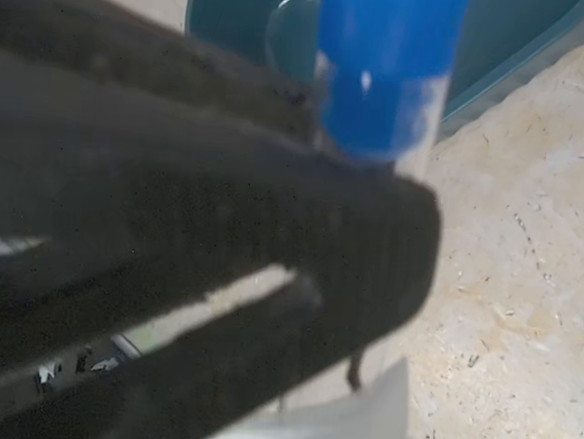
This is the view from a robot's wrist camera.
camera depth of the spot at pixel x=242, y=359: 64 mm
nearer to lens (the spot at pixel x=166, y=427 / the spot at pixel x=579, y=353): the spot at pixel x=166, y=427
the spot at pixel x=539, y=347 z distance from camera: 299 mm
nearest to cam (the spot at pixel x=518, y=58|the spot at pixel x=509, y=360): the spot at pixel x=518, y=58
estimated 3D distance, the spot at pixel x=518, y=58 to the spot at pixel x=242, y=359: 209 mm
distance the spot at pixel x=166, y=427 to the spot at pixel x=539, y=347: 276 mm
